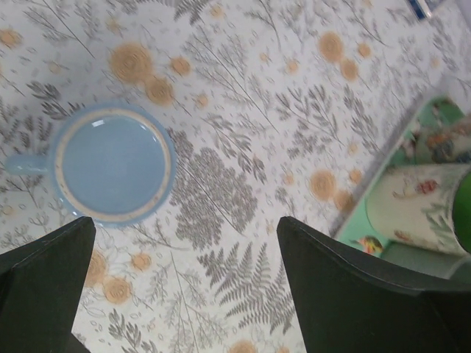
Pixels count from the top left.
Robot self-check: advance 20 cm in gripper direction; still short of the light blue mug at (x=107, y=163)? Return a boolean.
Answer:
false
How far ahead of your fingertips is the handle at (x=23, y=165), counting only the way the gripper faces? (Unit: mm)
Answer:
86 mm
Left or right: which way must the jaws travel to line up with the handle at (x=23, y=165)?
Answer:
left
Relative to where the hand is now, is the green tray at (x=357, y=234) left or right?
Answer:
right
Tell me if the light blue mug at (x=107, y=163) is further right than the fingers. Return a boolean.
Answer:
false
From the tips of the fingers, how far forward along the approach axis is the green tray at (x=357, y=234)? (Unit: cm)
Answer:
13.4 cm
